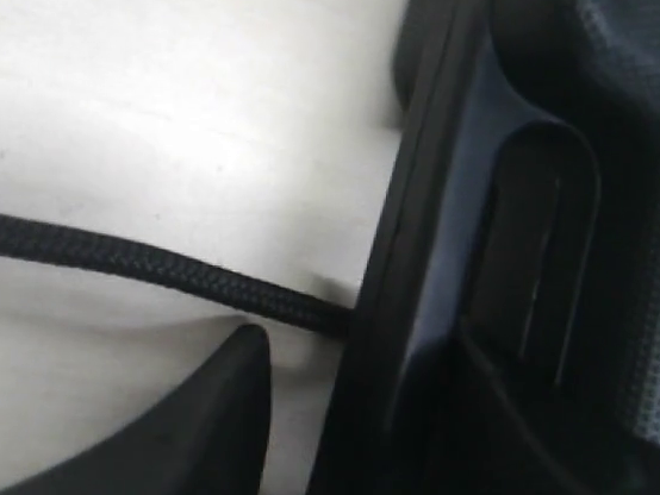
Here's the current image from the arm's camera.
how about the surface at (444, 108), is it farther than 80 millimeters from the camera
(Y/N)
Y.
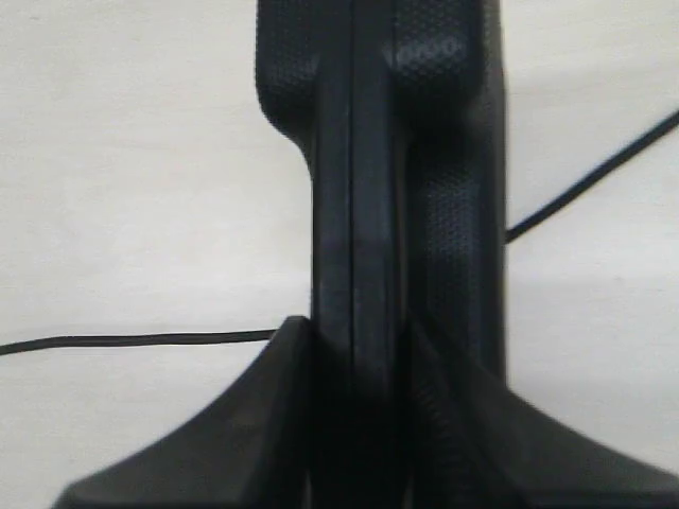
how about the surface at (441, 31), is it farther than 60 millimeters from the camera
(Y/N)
Y.
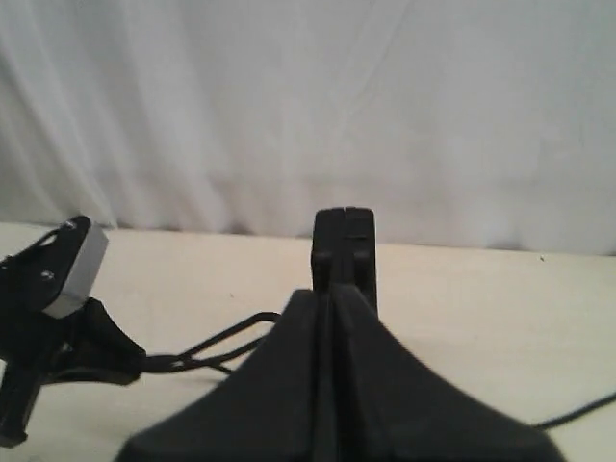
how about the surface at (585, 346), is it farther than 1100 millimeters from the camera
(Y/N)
N.
